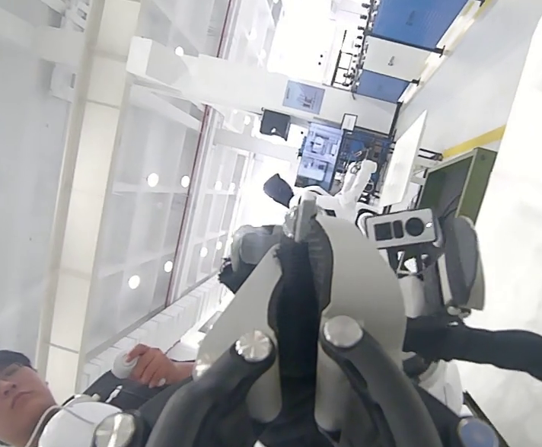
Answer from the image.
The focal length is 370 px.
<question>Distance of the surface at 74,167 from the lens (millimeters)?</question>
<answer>4704 millimeters, roughly.</answer>
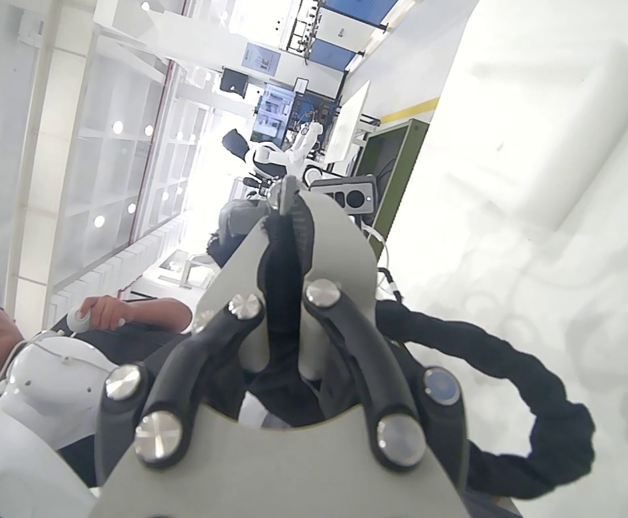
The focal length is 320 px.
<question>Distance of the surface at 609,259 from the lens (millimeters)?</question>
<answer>264 millimeters, roughly.</answer>
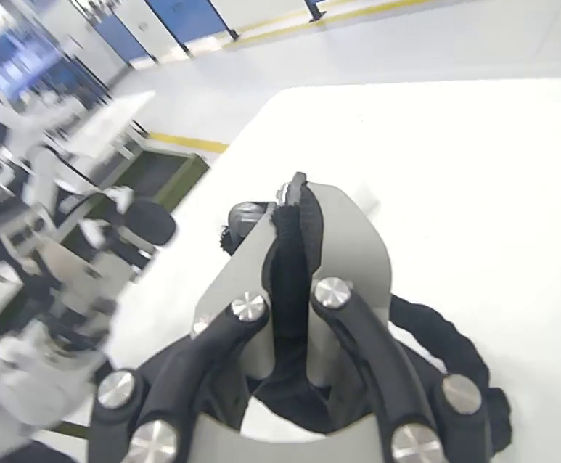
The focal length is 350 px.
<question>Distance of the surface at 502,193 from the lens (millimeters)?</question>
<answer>345 millimeters, roughly.</answer>
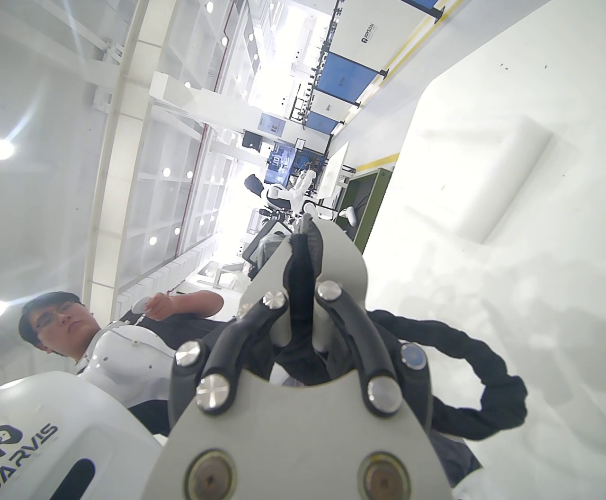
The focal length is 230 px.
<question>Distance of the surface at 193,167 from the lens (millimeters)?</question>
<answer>6521 millimeters, roughly.</answer>
